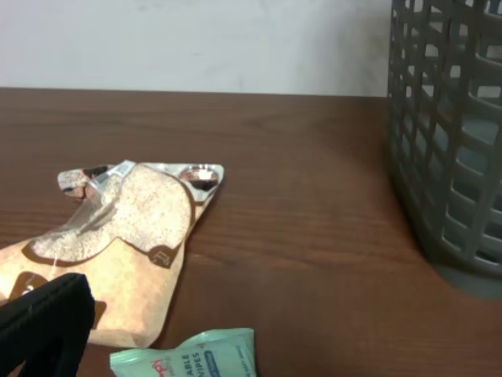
If a scanner swept across the photo starting from its left edge, which would it reach first, the cream snack pouch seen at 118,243 or the teal wipes packet seen at 216,354? Format: JSON
Answer:
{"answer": "the cream snack pouch"}
Which way in the image should the teal wipes packet seen at 216,354 be dragged so it ends up nearer the cream snack pouch, left or right? Format: JSON
Answer:
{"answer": "left"}
